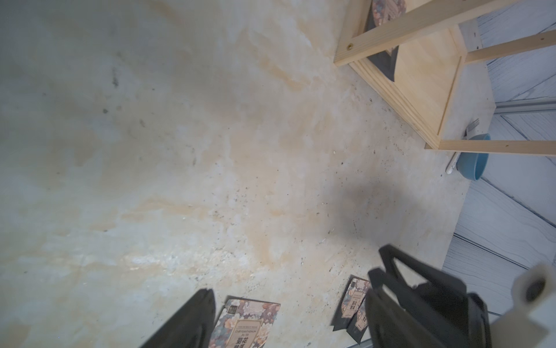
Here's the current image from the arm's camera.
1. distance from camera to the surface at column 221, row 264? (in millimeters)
191
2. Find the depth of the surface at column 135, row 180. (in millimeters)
140
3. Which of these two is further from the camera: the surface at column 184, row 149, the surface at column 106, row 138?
surface at column 184, row 149
